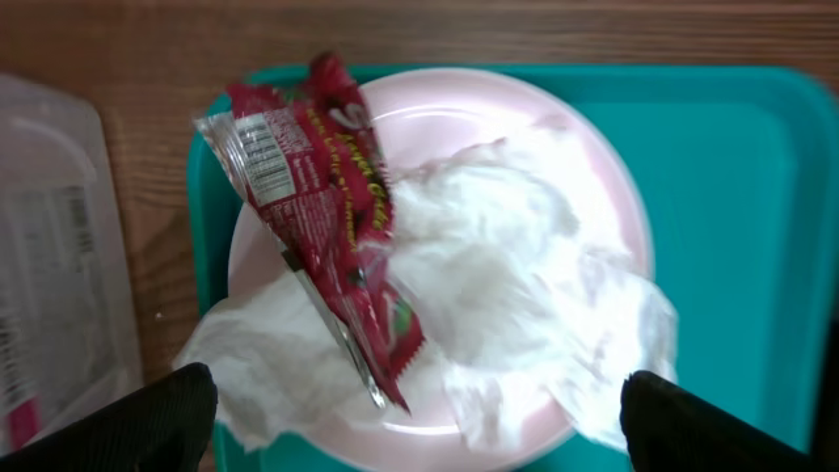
**Question:** Would telling the robot to swing its gripper leftward in the camera frame send it away from it or toward it, with respect to the red wrapper at (295,144)?
**Answer:** Toward it

**Question:** From the wrist camera's view, which side of the red wrapper at (295,144) faces away from the gripper: left or right?
**Answer:** Left

